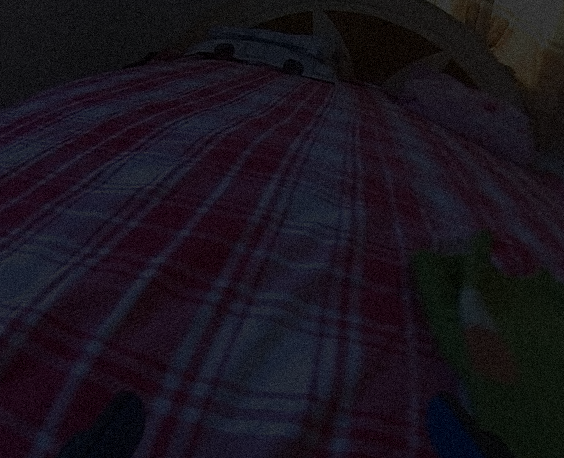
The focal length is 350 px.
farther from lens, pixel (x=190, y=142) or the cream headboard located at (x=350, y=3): The cream headboard located at (x=350, y=3).
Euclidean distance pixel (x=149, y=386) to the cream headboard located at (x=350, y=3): 173.6 centimetres.
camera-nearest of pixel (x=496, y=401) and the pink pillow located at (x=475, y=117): Pixel (x=496, y=401).
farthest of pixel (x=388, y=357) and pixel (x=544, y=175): Pixel (x=544, y=175).
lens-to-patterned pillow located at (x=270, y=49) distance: 127.3 centimetres.
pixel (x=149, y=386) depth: 13.6 centimetres.
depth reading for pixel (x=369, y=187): 39.0 centimetres.
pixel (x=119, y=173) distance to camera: 30.0 centimetres.
